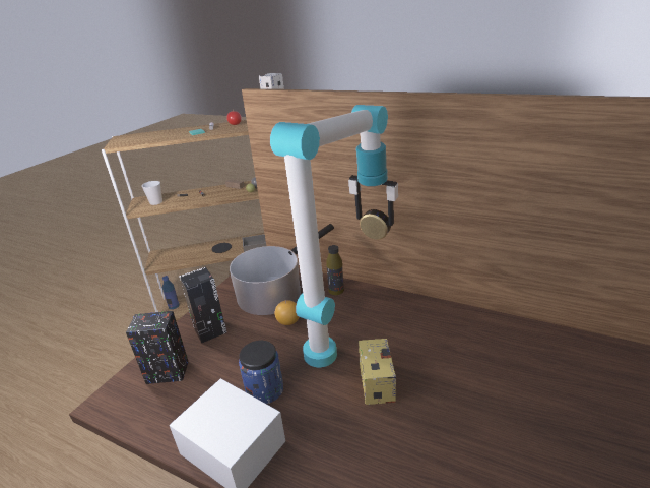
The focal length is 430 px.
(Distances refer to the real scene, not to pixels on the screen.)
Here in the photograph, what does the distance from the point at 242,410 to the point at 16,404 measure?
1.607 m

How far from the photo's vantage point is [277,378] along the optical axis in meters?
0.957

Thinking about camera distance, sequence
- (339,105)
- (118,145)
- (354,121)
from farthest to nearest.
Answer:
(118,145) → (339,105) → (354,121)

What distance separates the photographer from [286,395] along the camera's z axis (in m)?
0.987

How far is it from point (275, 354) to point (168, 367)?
0.281 metres

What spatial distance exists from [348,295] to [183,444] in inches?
24.51

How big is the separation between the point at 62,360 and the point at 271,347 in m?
1.661

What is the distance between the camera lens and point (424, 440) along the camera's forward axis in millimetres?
865

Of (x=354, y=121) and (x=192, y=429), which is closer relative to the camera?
(x=192, y=429)

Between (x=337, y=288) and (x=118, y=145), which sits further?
(x=118, y=145)

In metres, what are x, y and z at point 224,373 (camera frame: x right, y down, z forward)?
(-0.245, 0.317, 1.060)

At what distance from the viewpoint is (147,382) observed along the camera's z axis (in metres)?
1.045

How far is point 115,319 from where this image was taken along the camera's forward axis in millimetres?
2350

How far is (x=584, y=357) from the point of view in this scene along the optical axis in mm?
1024

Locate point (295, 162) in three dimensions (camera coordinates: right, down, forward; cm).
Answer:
(-5.6, -15.2, 80.4)

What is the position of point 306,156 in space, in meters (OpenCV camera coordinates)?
(-0.034, -0.160, 0.788)

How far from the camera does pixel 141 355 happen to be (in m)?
1.001

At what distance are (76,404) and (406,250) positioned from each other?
1560 millimetres

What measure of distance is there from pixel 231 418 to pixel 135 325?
32.6 centimetres

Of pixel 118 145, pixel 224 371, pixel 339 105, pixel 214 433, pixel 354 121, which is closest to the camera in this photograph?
pixel 214 433

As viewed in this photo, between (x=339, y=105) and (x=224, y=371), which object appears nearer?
(x=224, y=371)

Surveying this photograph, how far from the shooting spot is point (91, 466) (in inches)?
62.91

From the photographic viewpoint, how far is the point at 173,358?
3.318ft
